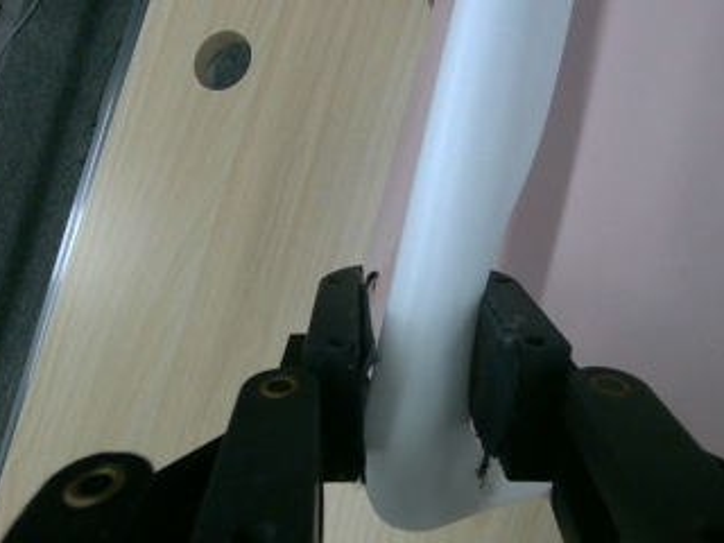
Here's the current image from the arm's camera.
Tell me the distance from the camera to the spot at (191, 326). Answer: 36.3 centimeters
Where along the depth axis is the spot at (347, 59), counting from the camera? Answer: 36.0 centimeters
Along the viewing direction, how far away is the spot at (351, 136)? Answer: 35.1 centimeters
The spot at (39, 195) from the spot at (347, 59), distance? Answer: 116.8 centimeters
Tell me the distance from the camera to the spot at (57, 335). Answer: 39.1 centimeters
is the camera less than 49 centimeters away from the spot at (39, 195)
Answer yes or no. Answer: no
